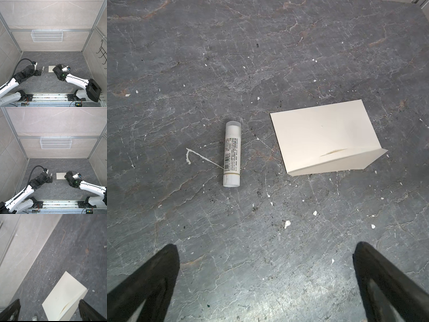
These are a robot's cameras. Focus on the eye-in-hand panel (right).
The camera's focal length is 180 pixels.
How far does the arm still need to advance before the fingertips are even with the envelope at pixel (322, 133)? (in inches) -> 10.5 inches.
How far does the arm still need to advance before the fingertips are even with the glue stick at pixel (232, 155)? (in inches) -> 7.2 inches.
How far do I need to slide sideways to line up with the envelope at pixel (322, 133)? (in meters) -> 0.112 meters to the right.
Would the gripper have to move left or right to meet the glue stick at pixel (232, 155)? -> Left.
